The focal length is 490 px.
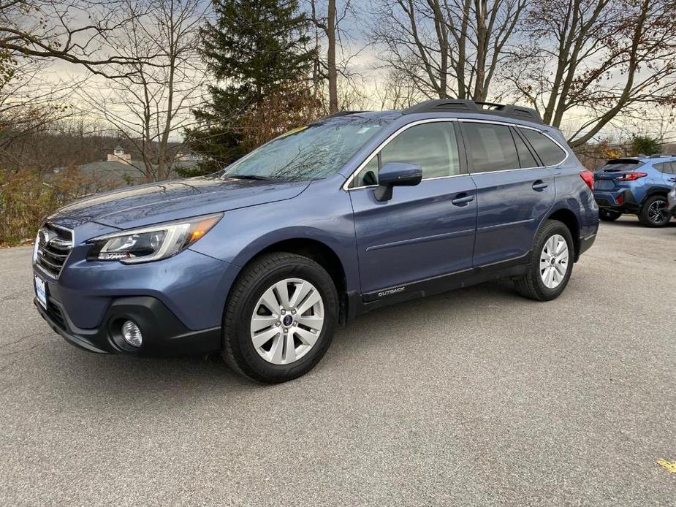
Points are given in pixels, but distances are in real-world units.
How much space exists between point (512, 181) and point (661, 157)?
33.1ft

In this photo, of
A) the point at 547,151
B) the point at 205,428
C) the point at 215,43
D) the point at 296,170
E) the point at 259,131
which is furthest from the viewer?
the point at 215,43

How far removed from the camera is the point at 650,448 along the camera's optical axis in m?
2.30

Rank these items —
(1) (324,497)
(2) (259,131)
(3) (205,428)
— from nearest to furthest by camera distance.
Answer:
(1) (324,497), (3) (205,428), (2) (259,131)

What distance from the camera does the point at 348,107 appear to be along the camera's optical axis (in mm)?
19047

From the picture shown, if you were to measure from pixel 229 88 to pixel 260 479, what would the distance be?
73.8 ft

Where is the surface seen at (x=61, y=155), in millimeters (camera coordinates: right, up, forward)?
(-6700, 2360, 11867)

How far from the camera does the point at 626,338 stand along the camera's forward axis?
3.75 metres

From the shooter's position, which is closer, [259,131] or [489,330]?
[489,330]

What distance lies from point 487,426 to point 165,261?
184 cm

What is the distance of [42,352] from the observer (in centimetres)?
344

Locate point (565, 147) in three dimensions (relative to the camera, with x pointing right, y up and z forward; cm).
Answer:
(231, 107, 499)

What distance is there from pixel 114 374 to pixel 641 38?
20.1m

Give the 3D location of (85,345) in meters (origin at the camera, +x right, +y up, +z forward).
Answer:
(-1.34, -0.49, 2.60)

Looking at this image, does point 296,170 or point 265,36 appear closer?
point 296,170

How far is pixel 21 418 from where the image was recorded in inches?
101

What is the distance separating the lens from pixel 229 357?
2748mm

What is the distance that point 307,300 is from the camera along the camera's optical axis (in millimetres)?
2957

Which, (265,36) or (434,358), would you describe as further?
(265,36)

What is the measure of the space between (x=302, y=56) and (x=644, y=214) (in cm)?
1675

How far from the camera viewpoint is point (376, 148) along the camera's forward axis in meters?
3.38

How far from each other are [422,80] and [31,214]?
17067 mm

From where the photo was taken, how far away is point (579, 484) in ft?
6.73
